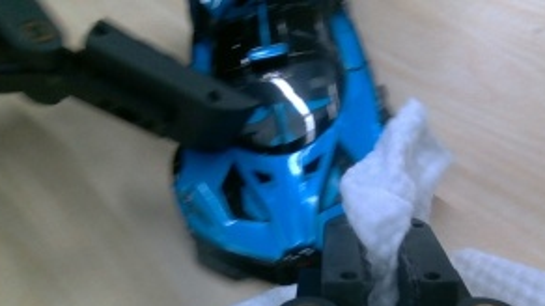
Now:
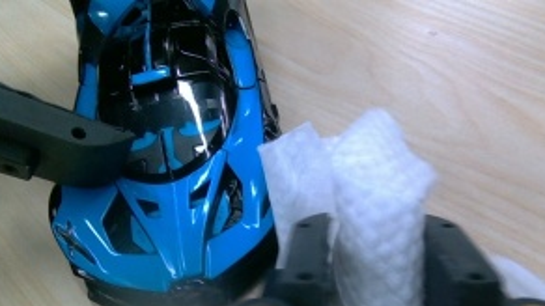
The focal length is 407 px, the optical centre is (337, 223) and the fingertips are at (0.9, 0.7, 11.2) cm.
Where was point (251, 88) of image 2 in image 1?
[358, 70]
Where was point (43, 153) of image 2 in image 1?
[179, 113]
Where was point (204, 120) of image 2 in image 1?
[313, 98]
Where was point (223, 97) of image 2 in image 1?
[332, 76]
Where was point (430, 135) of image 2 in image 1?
[539, 135]
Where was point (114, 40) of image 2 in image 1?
[227, 20]
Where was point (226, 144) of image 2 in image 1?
[338, 121]
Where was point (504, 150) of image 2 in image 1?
out of view
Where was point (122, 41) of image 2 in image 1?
[236, 21]
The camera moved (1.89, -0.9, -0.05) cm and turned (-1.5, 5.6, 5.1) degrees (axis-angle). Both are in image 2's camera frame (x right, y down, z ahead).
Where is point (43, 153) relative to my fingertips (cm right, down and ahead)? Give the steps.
Same point in image 1: (179, 113)
Lens distortion: small
Corrected for the turn = (179, 113) rotated by (1.5, -5.6, -5.1) degrees = (120, 113)
Shift in x = 120 − 43 = 77 px
Pixels from centre = 120 − 337 = -217 px
Depth = (focal length × move right − pixels from centre × move ahead) / shift = (407 × 1.89 − (-217) × (-0.05)) / 77 = (769.23 − 10.85) / 77 = 758.38 / 77 = 9.8 cm
Right of the camera = (x − centre x) × depth / focal length = (43 − 337) × 9.8 / 407 = -7.1 cm
Down from the camera = (y − centre y) × depth / focal length = (153 − 223) × 9.8 / 407 = -1.7 cm
Offset = (right, down, depth) − fingertips = (-7.1, -1.7, 9.8) − (0.9, 0.7, 11.2) = (-8.0, -2.4, -1.4) cm
Between the fingers? no
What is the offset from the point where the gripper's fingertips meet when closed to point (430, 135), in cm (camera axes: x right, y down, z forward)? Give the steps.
Same point in image 1: (539, 135)
Lens distortion: small
Corrected for the turn = (539, 135) rotated by (1.5, -5.6, -5.1) degrees = (484, 112)
Shift in x = 484 − 430 = 54 px
Pixels from centre = 484 − 337 = 147 px
Depth = (focal length × move right − pixels from centre × move ahead) / shift = (407 × 1.89 − 147 × (-0.05)) / 54 = (769.23 − (-7.35)) / 54 = 776.58 / 54 = 14.4 cm
Right of the camera = (x − centre x) × depth / focal length = (430 − 337) × 14.4 / 407 = 3.3 cm
Down from the camera = (y − centre y) × depth / focal length = (135 − 223) × 14.4 / 407 = -3.1 cm
Offset = (right, down, depth) − fingertips = (3.3, -3.1, 14.4) − (0.9, 0.7, 11.2) = (2.4, -3.8, 3.2) cm
Between the fingers? no
